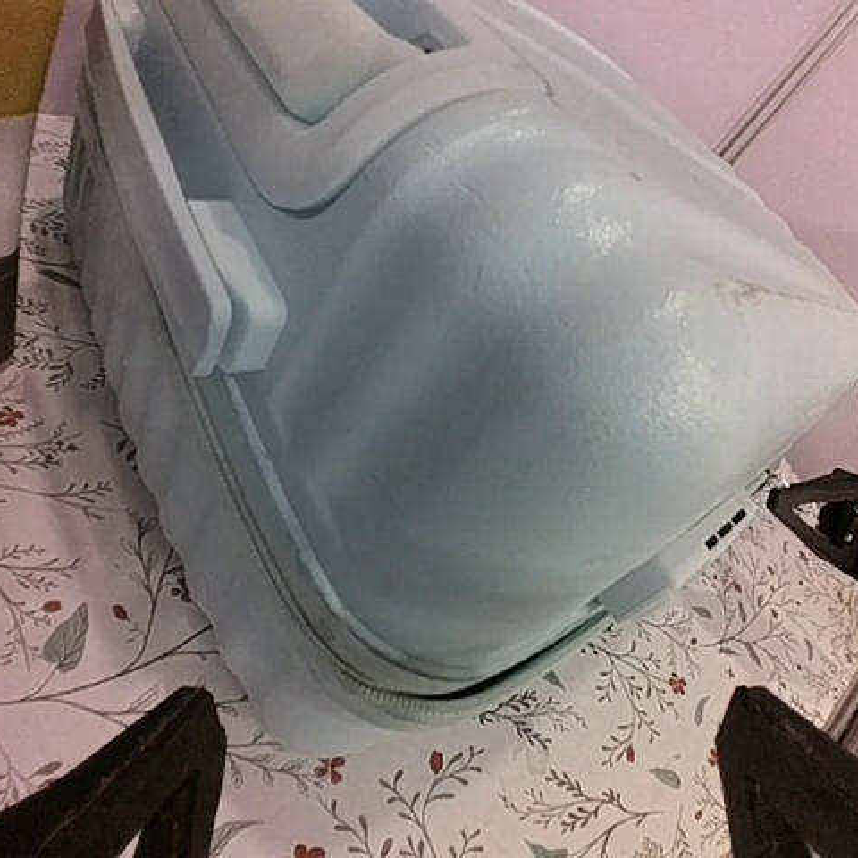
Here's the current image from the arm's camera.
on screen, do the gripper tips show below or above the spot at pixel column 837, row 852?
Above.
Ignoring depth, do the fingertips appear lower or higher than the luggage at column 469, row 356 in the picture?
Lower.
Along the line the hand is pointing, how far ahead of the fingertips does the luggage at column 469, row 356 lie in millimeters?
Roughly 37 mm.
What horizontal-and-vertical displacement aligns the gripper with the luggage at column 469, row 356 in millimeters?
1 mm to the left; 52 mm up.
